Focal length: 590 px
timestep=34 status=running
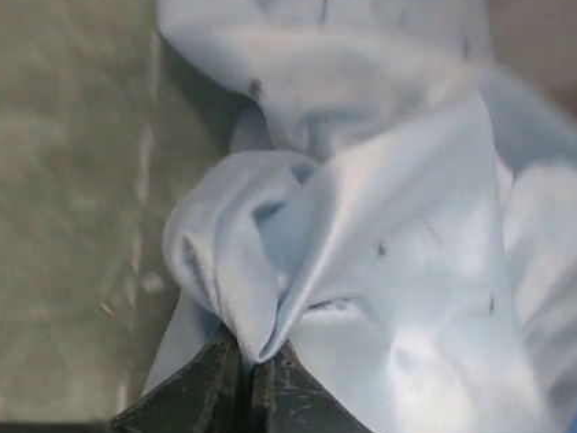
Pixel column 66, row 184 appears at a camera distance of 22.2 centimeters.
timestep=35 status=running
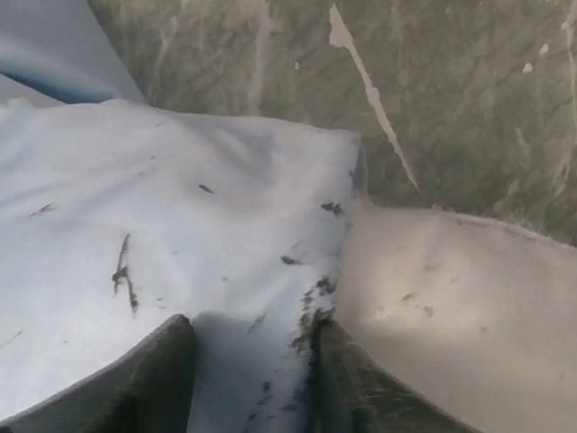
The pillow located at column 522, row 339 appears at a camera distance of 15.3 centimeters.
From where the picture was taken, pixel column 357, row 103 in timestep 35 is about 30.2 centimeters away.
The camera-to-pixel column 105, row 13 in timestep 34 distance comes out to 23.6 centimeters.
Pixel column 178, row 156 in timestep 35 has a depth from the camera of 16.5 centimeters.
